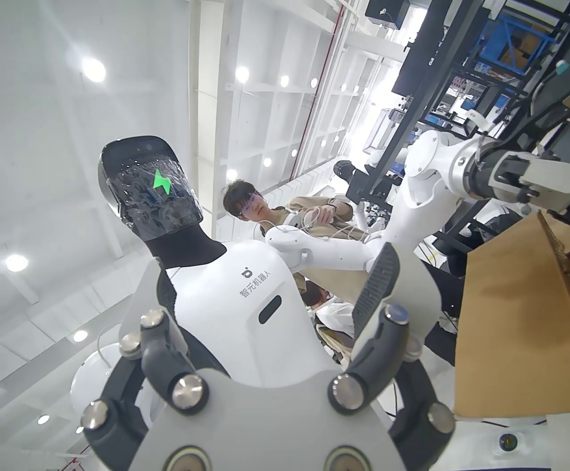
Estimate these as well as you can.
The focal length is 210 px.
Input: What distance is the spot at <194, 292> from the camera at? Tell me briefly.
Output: About 381 mm from the camera.
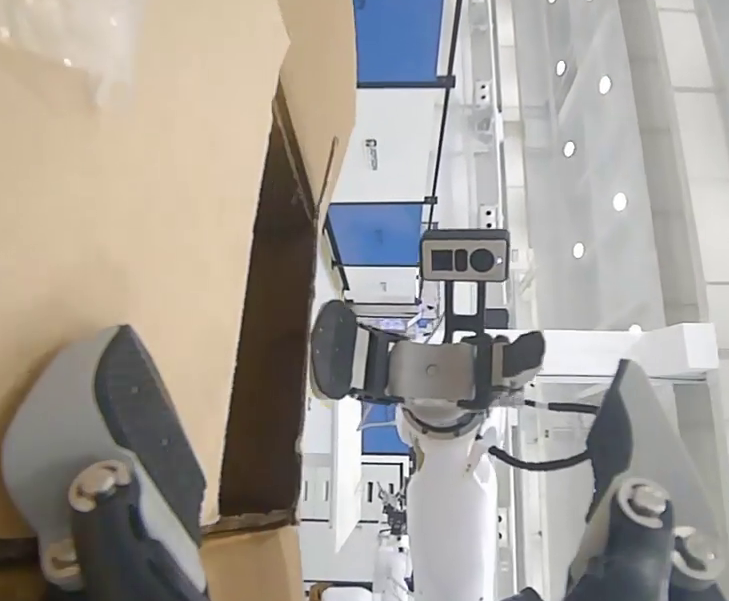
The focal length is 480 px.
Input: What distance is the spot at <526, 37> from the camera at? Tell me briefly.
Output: About 6682 mm from the camera.
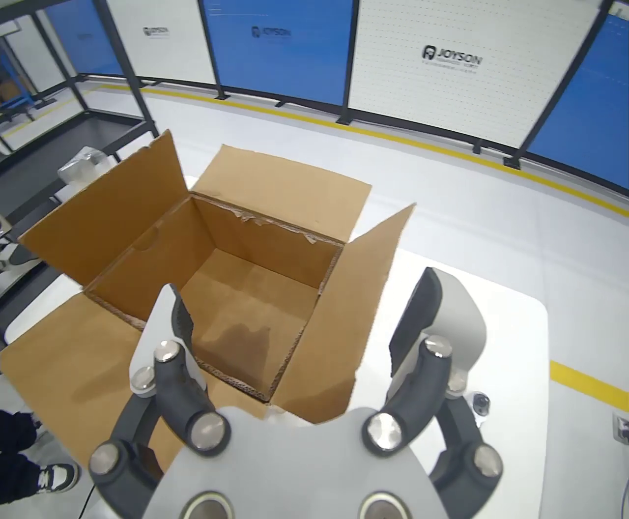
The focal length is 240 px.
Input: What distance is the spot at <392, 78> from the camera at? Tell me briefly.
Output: About 1821 mm from the camera.
